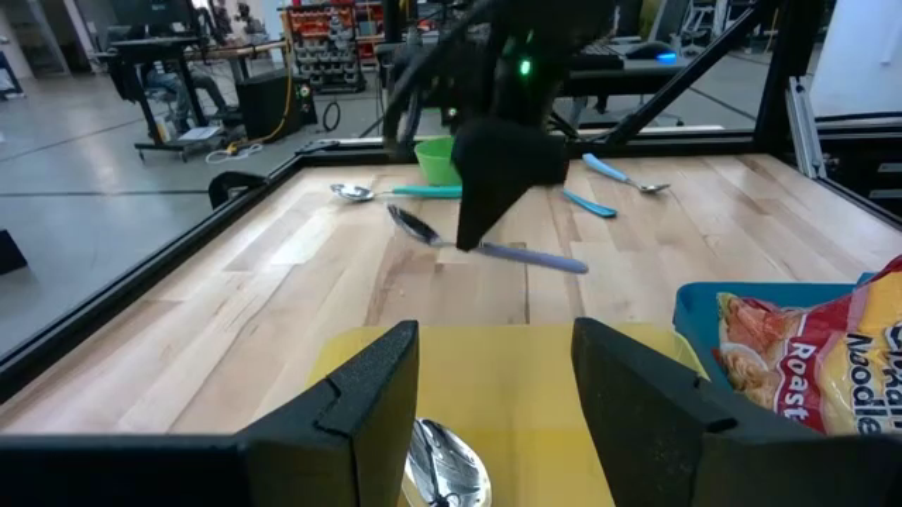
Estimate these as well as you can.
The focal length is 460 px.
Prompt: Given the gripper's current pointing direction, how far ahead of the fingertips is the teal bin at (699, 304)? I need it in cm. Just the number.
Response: 14

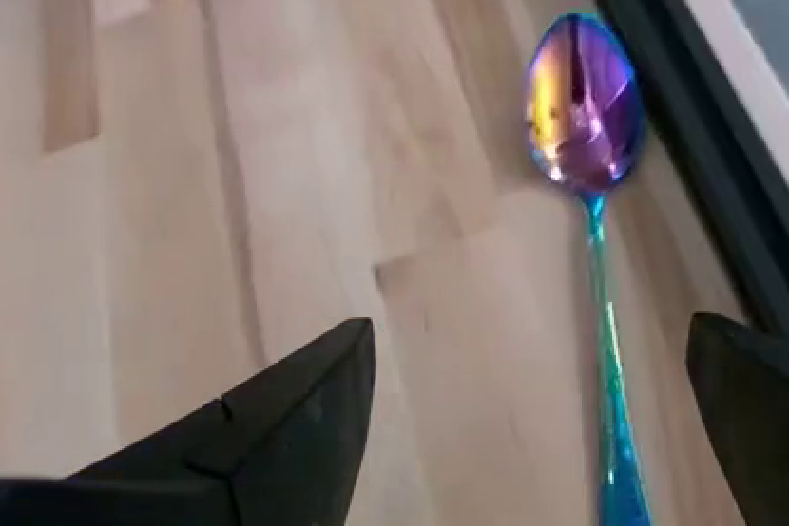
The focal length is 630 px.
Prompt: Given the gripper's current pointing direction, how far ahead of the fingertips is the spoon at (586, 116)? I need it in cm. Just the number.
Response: 9

